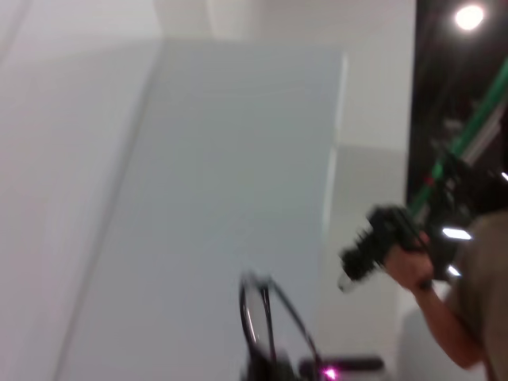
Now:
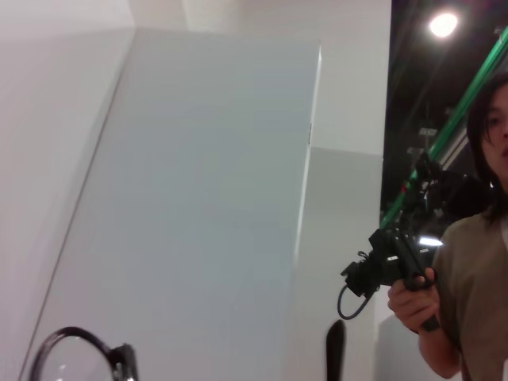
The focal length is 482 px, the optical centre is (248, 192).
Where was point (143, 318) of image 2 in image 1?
[176, 322]
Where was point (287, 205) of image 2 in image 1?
[314, 211]
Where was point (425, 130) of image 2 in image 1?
[450, 123]
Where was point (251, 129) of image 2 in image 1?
[277, 136]
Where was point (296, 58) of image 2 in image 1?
[321, 64]
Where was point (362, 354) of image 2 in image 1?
[388, 352]
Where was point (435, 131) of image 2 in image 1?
[460, 123]
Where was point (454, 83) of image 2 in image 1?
[480, 75]
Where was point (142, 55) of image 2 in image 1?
[170, 64]
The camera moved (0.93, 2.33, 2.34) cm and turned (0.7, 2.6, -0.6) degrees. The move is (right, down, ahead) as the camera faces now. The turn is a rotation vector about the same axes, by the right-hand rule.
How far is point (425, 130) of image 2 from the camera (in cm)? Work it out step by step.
In image 1: (450, 123)
Lens distortion: small
With the camera's turn undone = (450, 123) rotated by (-0.7, -2.6, 0.6) degrees = (425, 132)
Disparity in y = 132 - 130 = 2 px, too small to triangulate
Estimated depth ≈ 504.9 cm
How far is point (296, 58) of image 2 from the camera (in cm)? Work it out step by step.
In image 1: (321, 64)
Lens distortion: small
With the camera's turn undone = (321, 64) rotated by (-0.7, -2.6, 0.6) degrees = (300, 72)
Disparity in y = 72 - 58 = 14 px
Pixels from centre = 72 - 192 = -120 px
Depth = (focal length · move down - pixels from centre · move ahead) / disparity = (482 · 2.33 - (-120) · 2.34) / 14 = (1123.06 - (-280.8)) / 14 = 1403.86 / 14 = 100.3 cm
